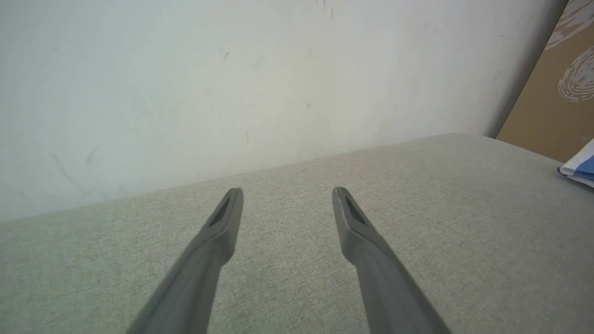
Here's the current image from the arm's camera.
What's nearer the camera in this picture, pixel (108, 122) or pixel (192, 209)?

Pixel (192, 209)

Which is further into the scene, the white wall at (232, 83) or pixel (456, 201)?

The white wall at (232, 83)

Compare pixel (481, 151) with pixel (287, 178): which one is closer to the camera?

Pixel (287, 178)

